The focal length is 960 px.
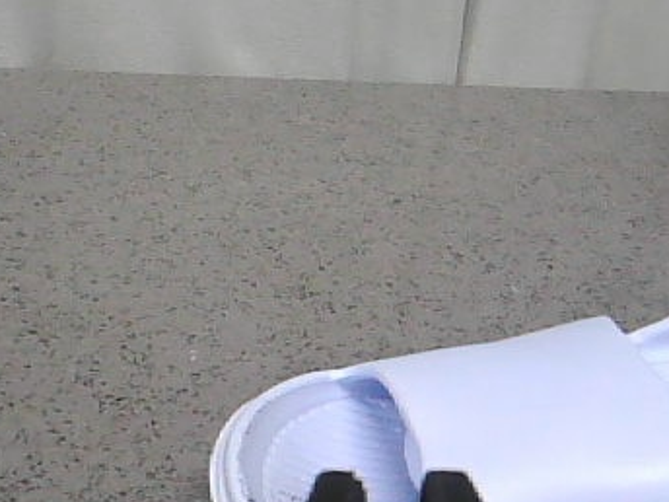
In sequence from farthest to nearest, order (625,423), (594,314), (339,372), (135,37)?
1. (135,37)
2. (594,314)
3. (339,372)
4. (625,423)

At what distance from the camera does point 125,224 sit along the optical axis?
419mm

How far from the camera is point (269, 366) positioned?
1.133 feet

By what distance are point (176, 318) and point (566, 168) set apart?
261 mm

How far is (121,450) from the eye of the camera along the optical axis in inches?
11.85

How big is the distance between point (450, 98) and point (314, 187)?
0.165 metres

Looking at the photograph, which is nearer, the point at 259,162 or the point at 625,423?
the point at 625,423

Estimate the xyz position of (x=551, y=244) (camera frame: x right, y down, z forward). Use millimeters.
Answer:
(104, -3, 452)

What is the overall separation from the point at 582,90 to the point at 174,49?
27.3 centimetres

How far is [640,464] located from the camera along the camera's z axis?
0.242 meters

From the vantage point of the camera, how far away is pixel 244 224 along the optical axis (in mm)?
431

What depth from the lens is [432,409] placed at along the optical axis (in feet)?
0.834

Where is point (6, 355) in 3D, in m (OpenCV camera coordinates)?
(-0.111, 0.035, 0.335)

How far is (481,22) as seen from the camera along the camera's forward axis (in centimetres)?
60.4

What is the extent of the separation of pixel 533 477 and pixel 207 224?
0.226 meters

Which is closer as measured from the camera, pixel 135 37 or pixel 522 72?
pixel 135 37

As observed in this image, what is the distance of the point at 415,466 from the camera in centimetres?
25.3

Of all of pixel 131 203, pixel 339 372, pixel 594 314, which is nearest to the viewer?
pixel 339 372

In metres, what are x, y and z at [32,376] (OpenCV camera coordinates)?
(-0.100, 0.042, 0.327)

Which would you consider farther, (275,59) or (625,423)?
(275,59)

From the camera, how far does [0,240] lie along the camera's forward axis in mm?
396

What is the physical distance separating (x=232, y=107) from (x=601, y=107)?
0.246 metres

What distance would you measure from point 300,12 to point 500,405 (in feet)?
1.221
